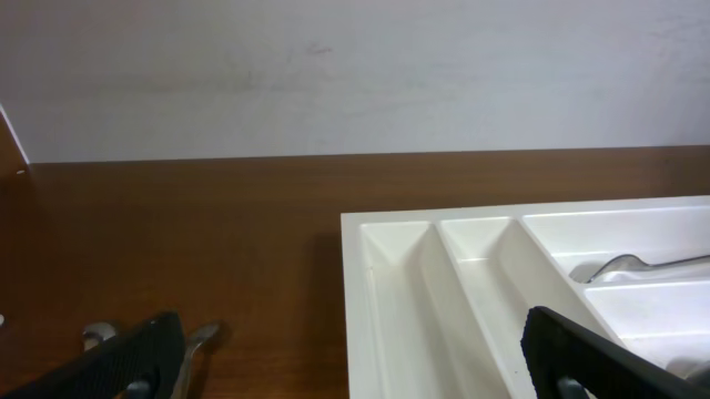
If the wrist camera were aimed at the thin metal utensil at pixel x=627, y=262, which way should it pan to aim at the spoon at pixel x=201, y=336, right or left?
Left.

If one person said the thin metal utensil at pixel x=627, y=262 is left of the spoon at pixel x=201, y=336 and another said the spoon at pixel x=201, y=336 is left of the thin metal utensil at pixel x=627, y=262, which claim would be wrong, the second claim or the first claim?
The first claim.

